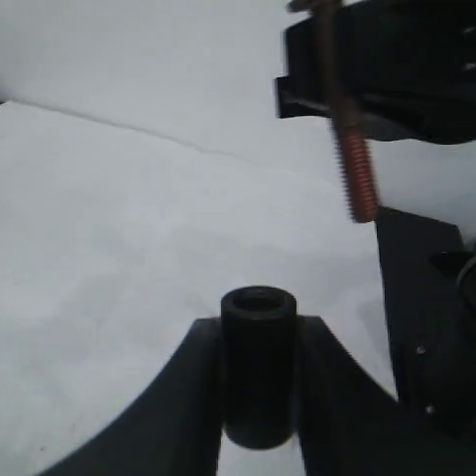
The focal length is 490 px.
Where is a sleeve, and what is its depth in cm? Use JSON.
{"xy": [258, 382], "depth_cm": 10.4}
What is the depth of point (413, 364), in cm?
51.5
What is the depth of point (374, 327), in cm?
56.2
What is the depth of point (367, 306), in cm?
58.7
